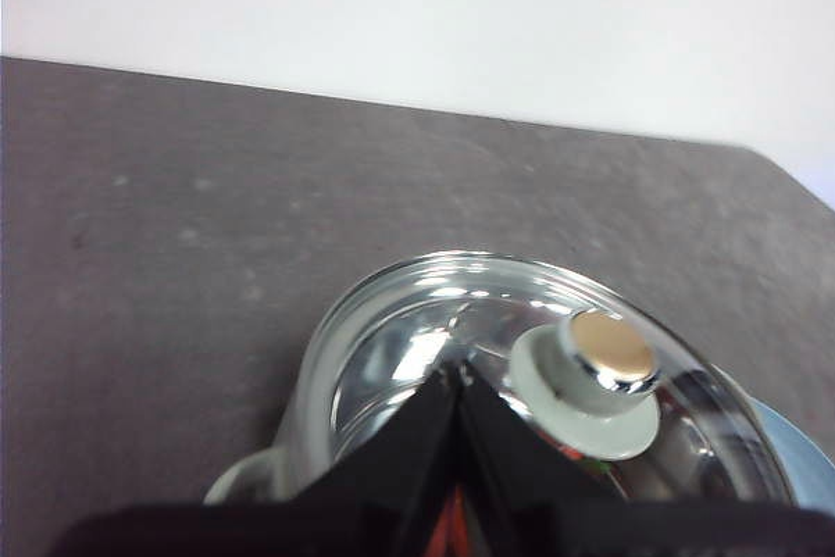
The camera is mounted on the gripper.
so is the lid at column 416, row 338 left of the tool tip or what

yes

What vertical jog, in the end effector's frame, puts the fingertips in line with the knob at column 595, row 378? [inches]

down by 2.3 inches

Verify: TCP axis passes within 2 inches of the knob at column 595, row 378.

no

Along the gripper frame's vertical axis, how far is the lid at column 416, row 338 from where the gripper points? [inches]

down by 3.6 inches

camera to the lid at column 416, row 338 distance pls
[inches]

roughly 13.5 inches

